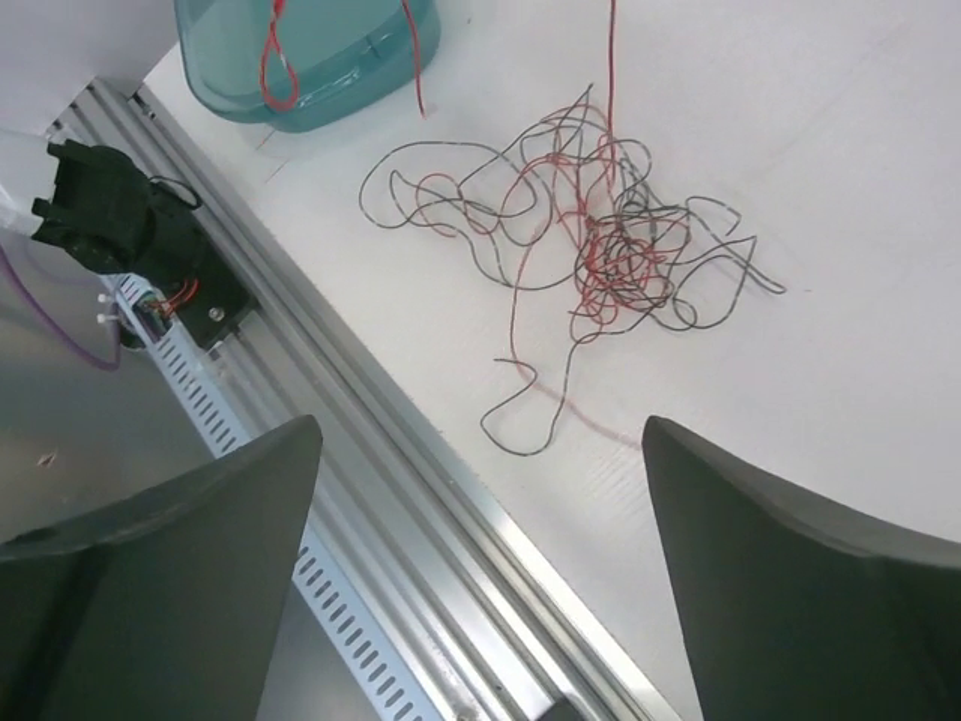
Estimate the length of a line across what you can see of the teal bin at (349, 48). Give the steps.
True size ≈ 20.8 cm
Edges: (185, 66), (413, 66)
Size in the image = 413 - 185 = 228 px
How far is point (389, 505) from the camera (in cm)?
45.5
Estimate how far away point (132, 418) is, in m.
0.555
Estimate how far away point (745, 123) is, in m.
0.437
